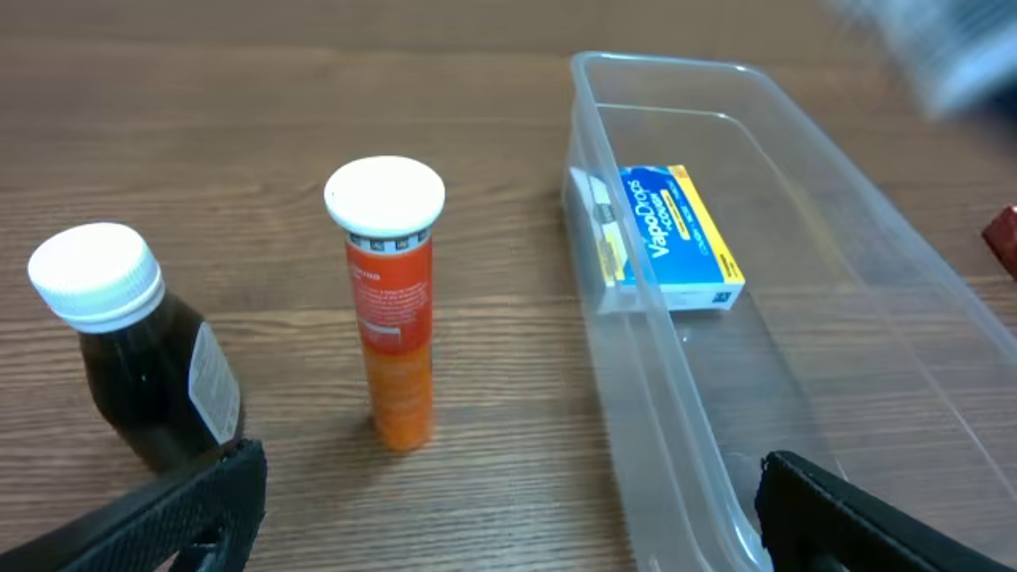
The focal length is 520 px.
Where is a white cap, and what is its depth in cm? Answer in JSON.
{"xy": [92, 267], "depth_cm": 14.9}
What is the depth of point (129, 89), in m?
0.439
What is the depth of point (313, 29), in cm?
54.9
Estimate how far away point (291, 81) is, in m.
0.477
